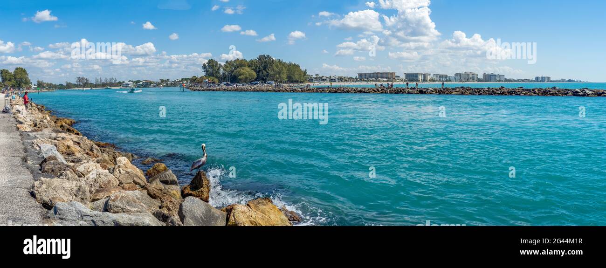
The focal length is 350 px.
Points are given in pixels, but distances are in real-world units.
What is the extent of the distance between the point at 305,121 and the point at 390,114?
12.5 m

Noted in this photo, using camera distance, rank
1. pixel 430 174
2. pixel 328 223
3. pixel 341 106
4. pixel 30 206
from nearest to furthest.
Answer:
pixel 30 206, pixel 328 223, pixel 430 174, pixel 341 106

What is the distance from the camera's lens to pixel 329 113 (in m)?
47.9

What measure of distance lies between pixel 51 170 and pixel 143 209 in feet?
16.1

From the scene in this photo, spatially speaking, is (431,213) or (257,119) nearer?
(431,213)

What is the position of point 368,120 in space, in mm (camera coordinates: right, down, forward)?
(7243, -1485, 38625)

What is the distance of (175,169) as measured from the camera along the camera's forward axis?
59.4 ft

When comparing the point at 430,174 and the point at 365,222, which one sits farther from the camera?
the point at 430,174

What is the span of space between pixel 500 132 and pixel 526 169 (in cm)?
1337

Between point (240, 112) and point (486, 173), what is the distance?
39961 mm

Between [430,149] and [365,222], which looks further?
[430,149]

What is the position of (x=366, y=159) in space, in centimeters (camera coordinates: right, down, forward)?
(356, 142, 1981)

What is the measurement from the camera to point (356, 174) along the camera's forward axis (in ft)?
55.0

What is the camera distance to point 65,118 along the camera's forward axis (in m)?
43.3

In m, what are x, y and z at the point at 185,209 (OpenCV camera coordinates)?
(-2.96, 1.90, 8.88)

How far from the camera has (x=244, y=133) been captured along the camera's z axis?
1196 inches

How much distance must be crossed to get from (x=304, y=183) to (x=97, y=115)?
1802 inches

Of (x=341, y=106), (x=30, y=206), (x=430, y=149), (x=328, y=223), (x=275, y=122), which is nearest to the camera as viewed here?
(x=30, y=206)

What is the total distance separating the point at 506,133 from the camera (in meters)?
29.0

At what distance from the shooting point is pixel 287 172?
1727 cm

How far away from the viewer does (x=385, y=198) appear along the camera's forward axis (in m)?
13.3

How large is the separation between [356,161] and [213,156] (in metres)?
8.49

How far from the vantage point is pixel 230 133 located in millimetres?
30766
